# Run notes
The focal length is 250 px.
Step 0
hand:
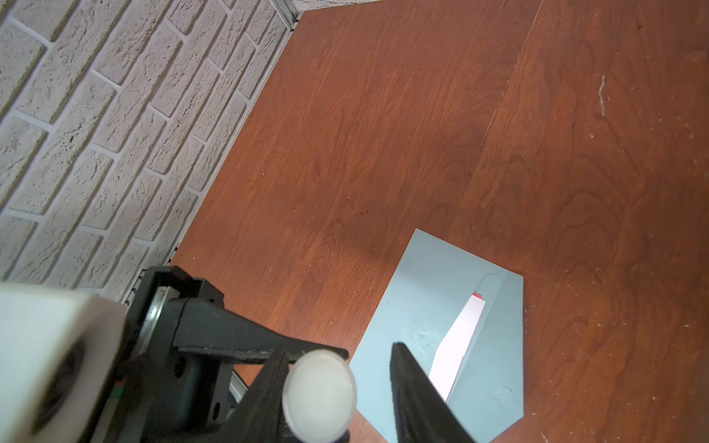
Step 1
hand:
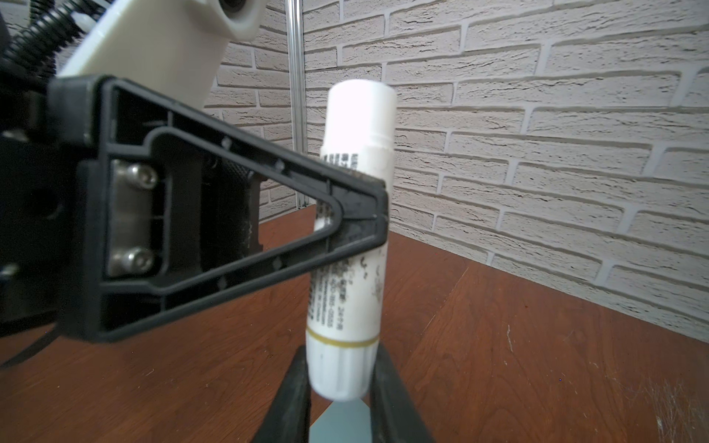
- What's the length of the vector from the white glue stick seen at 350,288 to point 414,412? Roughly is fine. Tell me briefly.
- approx 3 centimetres
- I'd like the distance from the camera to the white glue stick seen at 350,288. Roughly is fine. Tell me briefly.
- I'd say 7 centimetres.
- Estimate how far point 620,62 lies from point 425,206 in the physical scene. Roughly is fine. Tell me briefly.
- approx 38 centimetres
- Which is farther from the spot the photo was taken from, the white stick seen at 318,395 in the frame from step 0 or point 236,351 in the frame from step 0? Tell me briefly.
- It's point 236,351 in the frame from step 0.
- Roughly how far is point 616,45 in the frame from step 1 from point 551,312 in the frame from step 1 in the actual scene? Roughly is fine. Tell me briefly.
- Roughly 39 centimetres.
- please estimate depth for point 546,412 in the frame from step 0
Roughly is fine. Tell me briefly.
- Maybe 23 centimetres.
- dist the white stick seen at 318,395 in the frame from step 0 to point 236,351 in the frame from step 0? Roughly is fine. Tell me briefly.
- Approximately 5 centimetres.
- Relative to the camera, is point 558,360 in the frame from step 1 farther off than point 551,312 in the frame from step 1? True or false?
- false
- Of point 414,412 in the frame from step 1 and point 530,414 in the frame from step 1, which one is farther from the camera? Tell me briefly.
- The more distant is point 530,414 in the frame from step 1.
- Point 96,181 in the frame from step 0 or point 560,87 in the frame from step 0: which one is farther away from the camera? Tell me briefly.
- Point 96,181 in the frame from step 0 lies farther out.
